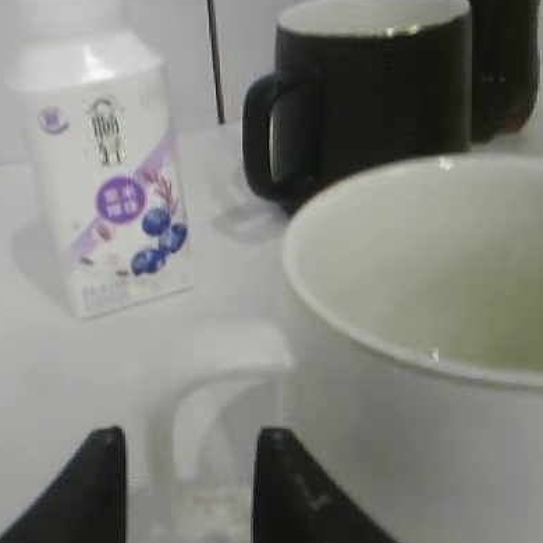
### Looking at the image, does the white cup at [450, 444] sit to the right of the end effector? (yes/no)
yes

